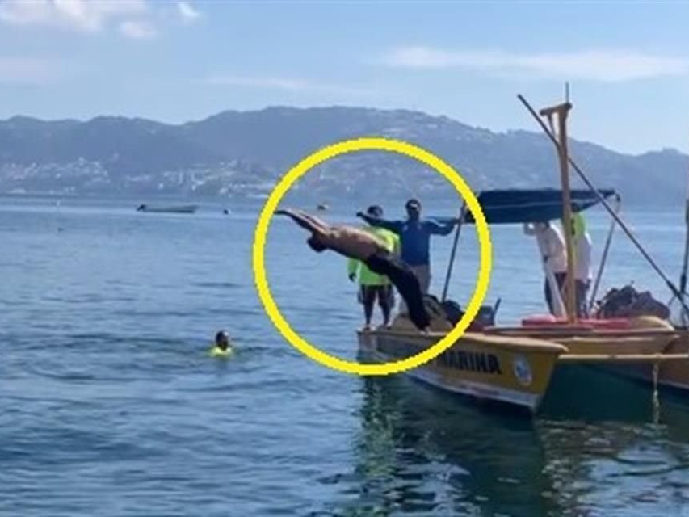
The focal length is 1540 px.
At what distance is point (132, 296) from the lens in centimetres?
4809

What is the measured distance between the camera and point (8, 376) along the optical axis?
2591 cm

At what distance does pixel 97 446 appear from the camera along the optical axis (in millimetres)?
19201

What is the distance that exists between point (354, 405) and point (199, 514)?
7561mm

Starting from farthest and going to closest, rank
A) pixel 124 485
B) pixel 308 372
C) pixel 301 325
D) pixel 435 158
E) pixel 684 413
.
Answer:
pixel 301 325
pixel 308 372
pixel 684 413
pixel 124 485
pixel 435 158

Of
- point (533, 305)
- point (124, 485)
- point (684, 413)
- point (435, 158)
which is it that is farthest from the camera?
point (533, 305)

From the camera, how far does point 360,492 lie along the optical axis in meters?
16.5

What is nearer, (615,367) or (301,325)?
(615,367)

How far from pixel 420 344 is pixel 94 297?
26.6 meters

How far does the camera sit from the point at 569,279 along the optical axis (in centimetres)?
2222

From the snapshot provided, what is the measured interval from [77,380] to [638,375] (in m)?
9.19

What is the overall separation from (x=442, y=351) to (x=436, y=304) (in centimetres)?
69

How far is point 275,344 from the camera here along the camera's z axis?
32.9 metres

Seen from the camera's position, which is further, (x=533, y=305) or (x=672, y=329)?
(x=533, y=305)

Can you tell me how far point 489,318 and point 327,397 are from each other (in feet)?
9.62

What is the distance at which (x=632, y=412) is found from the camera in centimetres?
2148

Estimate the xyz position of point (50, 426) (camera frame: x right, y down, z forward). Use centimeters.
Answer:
(-391, 224, 2052)

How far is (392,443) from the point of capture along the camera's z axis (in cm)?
1948

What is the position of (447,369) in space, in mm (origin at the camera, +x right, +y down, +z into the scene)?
(1487, 1598, 22159)

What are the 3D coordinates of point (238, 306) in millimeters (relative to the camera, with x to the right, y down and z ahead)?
(-3068, 1394, 44718)

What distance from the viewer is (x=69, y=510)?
51.4 ft

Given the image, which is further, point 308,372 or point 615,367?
point 308,372

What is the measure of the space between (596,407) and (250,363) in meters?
8.64
